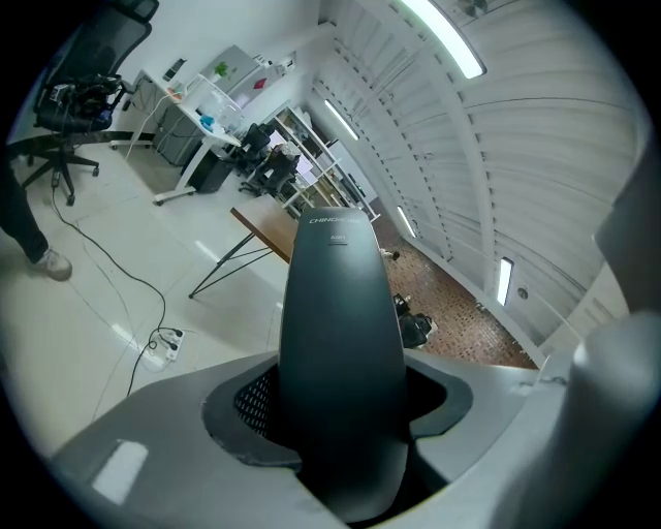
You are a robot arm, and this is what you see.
Out of the spot at (448, 282) and the spot at (217, 299), which one is the farther away? Answer in a sentence.
=> Depth comparison of the spot at (448, 282) and the spot at (217, 299): the farther is the spot at (448, 282).
Work out how far the spot at (412, 307) is from the camera's viewpoint. Answer in a sentence.
=> Looking through the camera, the spot at (412, 307) is about 3.45 m away.
Find out if the spot at (466, 261) is farther than 7 m from the camera
Reply YES or NO.
=> NO
What's the camera's distance to the spot at (445, 317)? Answer in a sentence.
=> Along the camera's viewing axis, the spot at (445, 317) is 2.80 m out.
What's the z-distance of the spot at (378, 133) from the camera? Answer in a sentence.
=> By my estimate, the spot at (378, 133) is 2.58 m from the camera.
The spot at (278, 167) is less than 5 m from camera, true? Reply YES or NO.
=> YES
